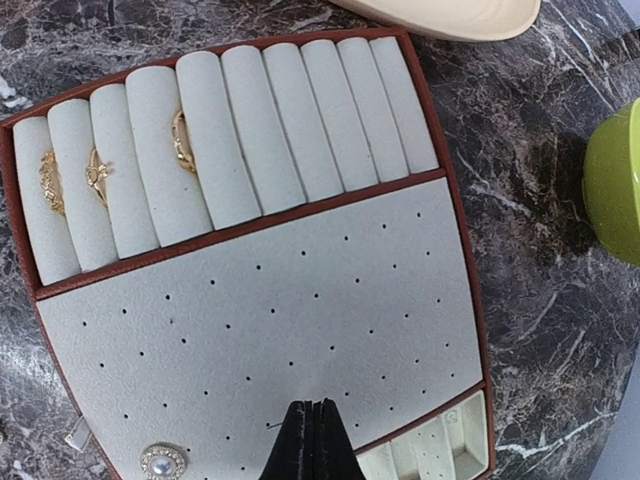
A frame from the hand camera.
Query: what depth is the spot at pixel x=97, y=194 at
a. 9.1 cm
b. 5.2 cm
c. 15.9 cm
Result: a
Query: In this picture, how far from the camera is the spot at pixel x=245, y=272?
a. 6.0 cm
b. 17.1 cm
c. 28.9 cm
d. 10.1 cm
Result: d
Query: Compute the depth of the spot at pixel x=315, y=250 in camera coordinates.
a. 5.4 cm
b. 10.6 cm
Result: b
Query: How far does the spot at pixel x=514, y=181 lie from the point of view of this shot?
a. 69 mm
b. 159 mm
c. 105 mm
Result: b
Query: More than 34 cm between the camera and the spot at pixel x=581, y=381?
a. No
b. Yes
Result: a
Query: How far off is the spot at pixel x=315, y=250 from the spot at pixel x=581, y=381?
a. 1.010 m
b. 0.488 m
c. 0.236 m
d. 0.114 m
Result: c
